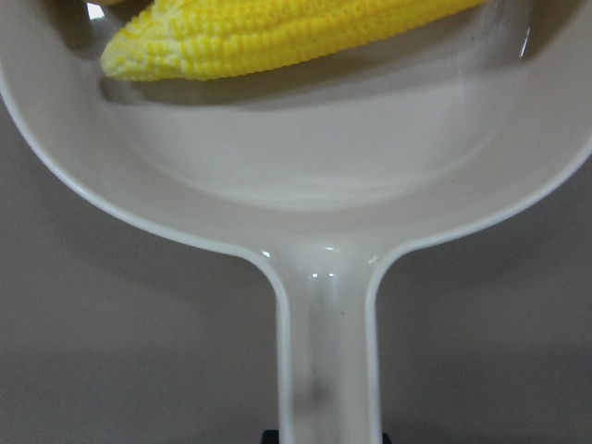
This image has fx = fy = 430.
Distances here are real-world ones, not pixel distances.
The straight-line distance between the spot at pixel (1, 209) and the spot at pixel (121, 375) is 9.2 cm.
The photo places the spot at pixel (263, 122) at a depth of 18.8 cm.
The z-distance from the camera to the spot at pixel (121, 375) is 20.1 cm.
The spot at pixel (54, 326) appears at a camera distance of 19.7 cm.
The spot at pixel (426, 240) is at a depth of 16.0 cm.
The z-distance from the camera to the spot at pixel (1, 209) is 19.0 cm.
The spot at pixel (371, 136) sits 19.2 cm from the camera.
